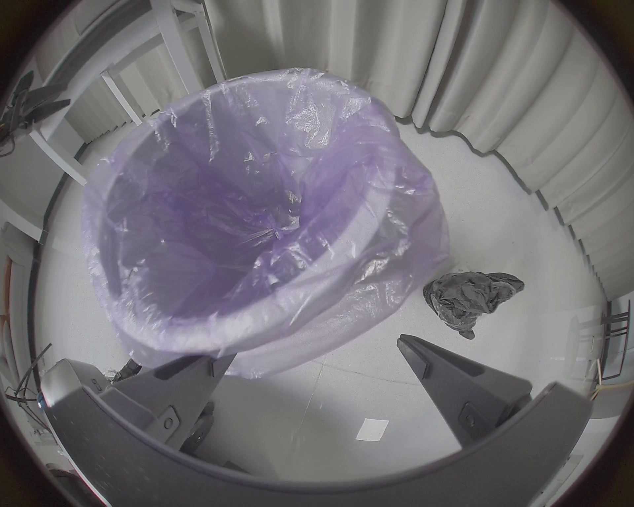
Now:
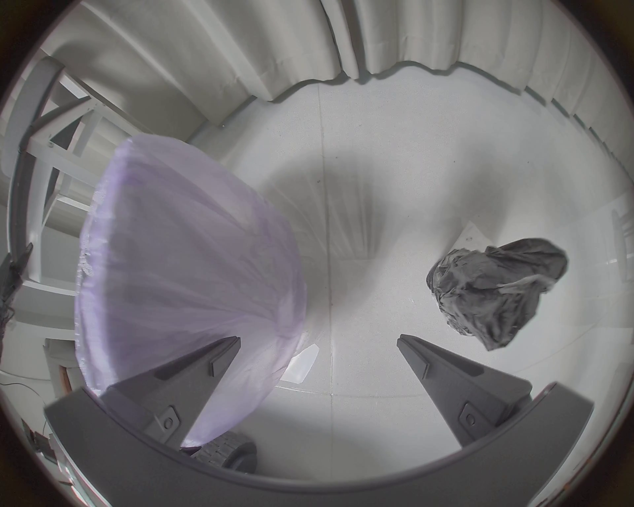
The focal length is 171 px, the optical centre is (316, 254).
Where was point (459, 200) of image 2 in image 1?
[457, 247]
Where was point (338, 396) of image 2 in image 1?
[329, 367]
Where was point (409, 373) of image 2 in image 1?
[392, 359]
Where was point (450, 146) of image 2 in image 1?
[463, 209]
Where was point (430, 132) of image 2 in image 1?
[454, 193]
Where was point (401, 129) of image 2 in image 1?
[435, 182]
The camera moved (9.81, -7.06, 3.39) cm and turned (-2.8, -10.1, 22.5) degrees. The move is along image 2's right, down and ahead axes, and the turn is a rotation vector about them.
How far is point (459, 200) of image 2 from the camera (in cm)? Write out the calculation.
In image 1: (457, 247)
Lens distortion: too large to triangulate
Depth by eye ≈ 21.0 cm
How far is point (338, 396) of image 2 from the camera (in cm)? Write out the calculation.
In image 1: (329, 367)
Lens distortion: too large to triangulate
Depth by eye ≈ 21.1 cm
